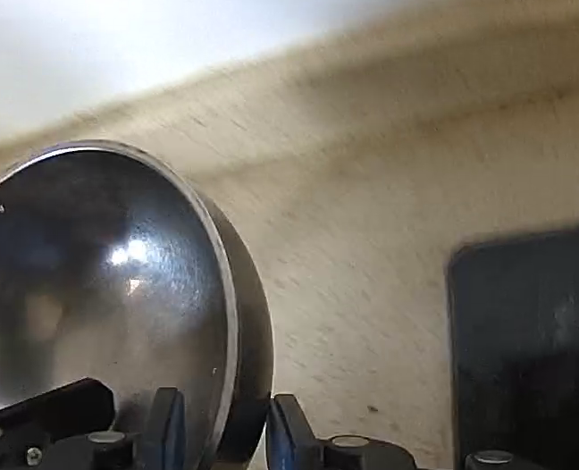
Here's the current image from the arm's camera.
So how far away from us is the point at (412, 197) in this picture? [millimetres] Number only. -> 234
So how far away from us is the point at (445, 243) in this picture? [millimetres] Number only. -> 221
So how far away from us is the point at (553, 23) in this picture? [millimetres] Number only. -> 197
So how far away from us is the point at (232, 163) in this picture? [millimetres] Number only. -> 263
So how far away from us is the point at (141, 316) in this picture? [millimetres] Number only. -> 163
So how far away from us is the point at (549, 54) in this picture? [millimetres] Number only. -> 208
